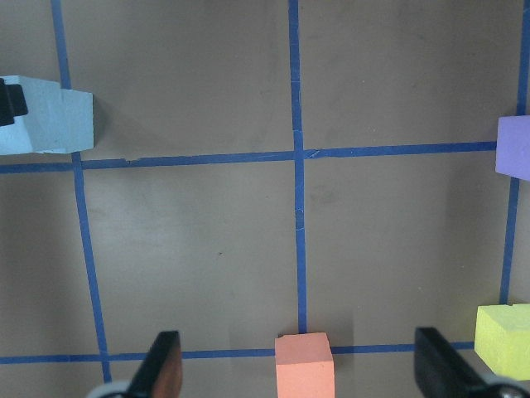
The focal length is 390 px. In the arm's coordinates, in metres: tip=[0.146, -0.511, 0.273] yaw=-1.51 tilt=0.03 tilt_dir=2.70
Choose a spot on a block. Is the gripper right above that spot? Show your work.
Block: at (304, 360)
Going straight down, the gripper lands at: (281, 215)
Error right in the picture ≈ 0.022 m
Error up in the picture ≈ -0.151 m
Picture right, in the arm's axes = (cos(yaw), sin(yaw)) = (cos(-1.51), sin(-1.51)) = (0.061, -0.998)
Picture up, in the arm's axes = (-sin(yaw), cos(yaw)) = (0.998, 0.061)
Move = error right × picture right + error up × picture up = 0.022 × (0.061, -0.998) + (-0.151) × (0.998, 0.061) = (-0.149, -0.031) m
New position = tip + move = (0.146, -0.511) + (-0.149, -0.031) = (-0.003, -0.542) m
Length of the move = √((-0.149)² + (-0.031)²) = 0.152 m
Lined up (within 0.02 m)? 0.152 ≥ 0.02, so no
